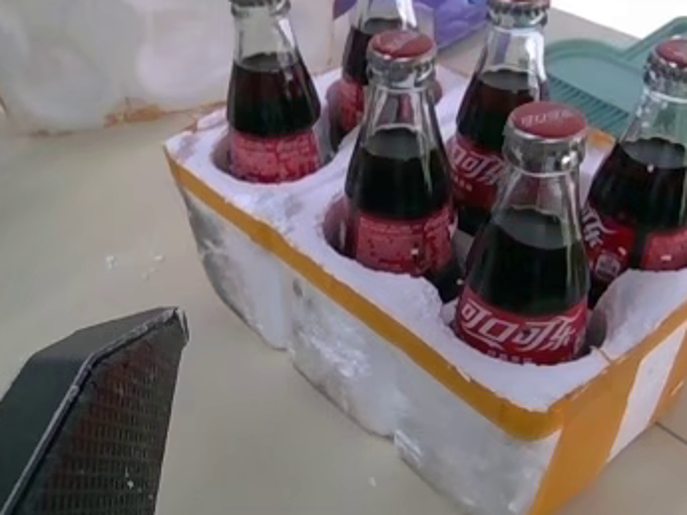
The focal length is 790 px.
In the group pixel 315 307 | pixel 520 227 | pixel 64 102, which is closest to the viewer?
pixel 520 227

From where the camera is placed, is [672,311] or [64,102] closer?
[672,311]

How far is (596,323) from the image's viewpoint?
1.023 ft

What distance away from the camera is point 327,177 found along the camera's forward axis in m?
0.38

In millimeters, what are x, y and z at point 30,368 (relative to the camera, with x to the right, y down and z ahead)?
(-30, 11, 75)

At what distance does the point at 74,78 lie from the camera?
0.56m

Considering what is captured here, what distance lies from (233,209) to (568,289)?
16.2 cm

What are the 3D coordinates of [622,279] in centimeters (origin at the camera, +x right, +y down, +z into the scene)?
(11.3, 0.9, 31.6)

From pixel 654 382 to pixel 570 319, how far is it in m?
0.08

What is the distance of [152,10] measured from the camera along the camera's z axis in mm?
560

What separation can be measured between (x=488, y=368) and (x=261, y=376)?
176mm

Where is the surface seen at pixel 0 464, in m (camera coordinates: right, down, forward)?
(-0.028, 0.017, 0.063)

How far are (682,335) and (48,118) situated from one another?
454mm

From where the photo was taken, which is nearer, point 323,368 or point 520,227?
point 520,227

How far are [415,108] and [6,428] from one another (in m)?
0.27

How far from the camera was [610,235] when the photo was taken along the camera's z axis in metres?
0.33

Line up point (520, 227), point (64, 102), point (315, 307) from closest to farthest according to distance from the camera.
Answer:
point (520, 227) < point (315, 307) < point (64, 102)

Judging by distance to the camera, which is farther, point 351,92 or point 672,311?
point 351,92

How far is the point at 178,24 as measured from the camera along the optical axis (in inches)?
22.59

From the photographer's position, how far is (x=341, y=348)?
350 mm

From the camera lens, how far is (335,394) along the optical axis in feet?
1.25

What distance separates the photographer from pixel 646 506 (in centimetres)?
36.1

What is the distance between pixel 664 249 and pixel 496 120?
0.314 ft
